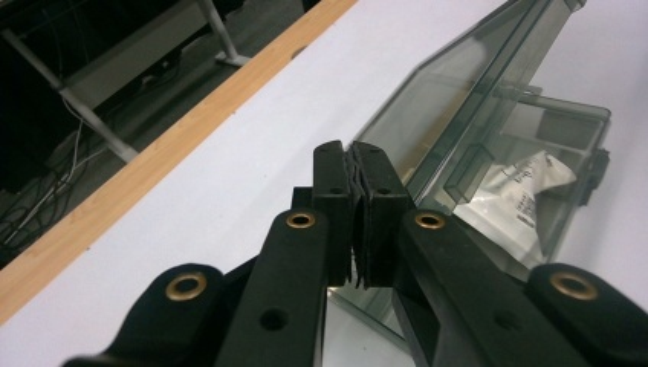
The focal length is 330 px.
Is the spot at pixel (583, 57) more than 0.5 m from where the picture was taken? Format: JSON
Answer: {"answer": false}
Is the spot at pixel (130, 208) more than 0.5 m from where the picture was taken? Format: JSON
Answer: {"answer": false}
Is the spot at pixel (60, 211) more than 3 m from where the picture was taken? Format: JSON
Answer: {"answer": false}
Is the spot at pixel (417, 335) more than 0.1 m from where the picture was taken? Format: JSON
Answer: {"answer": false}
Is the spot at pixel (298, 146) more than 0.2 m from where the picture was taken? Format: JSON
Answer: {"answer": true}
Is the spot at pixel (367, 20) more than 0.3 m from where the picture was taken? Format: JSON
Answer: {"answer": true}
